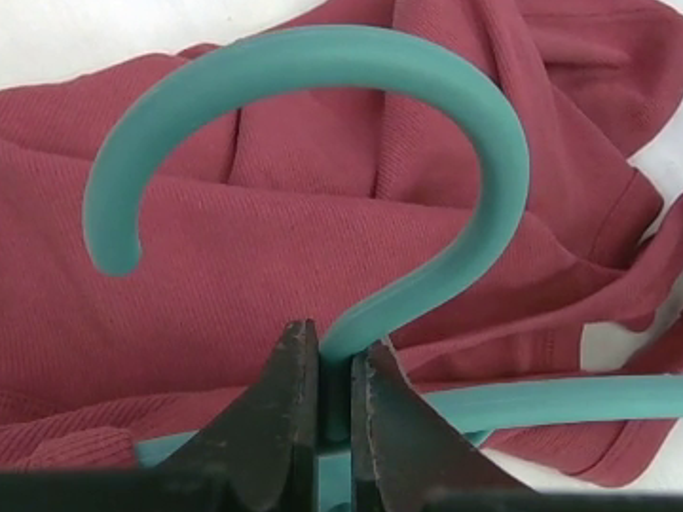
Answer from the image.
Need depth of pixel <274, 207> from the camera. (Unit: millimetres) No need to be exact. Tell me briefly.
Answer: 242 mm from the camera.
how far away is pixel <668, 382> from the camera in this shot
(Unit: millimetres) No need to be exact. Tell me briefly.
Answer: Looks like 157 mm.
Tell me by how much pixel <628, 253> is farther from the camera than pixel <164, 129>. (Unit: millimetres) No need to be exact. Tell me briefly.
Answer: Close to 242 mm.
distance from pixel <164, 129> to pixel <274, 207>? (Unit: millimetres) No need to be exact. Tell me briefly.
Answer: About 156 mm, straight-line.
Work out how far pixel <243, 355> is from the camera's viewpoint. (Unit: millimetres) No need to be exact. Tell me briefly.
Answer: Roughly 243 mm from the viewpoint.
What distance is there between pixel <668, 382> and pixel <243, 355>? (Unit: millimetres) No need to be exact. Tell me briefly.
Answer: That's roughly 133 mm.
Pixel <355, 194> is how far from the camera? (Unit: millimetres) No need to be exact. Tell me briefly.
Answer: Estimated at 264 mm.
